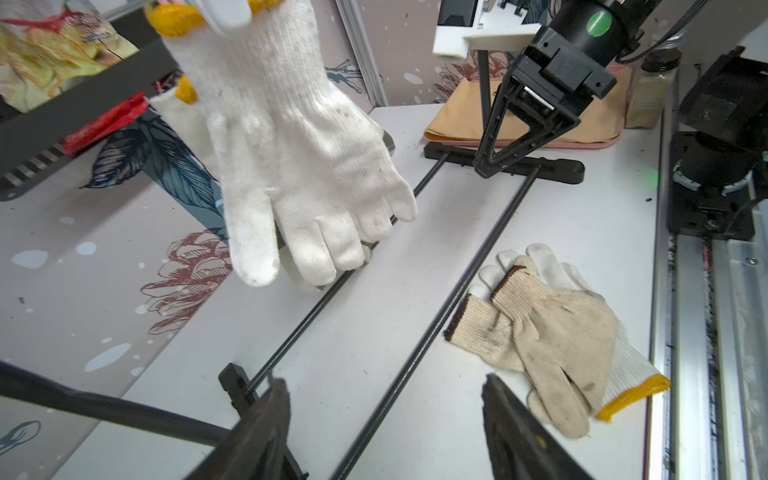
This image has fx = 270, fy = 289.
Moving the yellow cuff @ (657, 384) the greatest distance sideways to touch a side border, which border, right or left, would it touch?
left
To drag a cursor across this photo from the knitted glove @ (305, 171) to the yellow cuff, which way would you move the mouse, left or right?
right
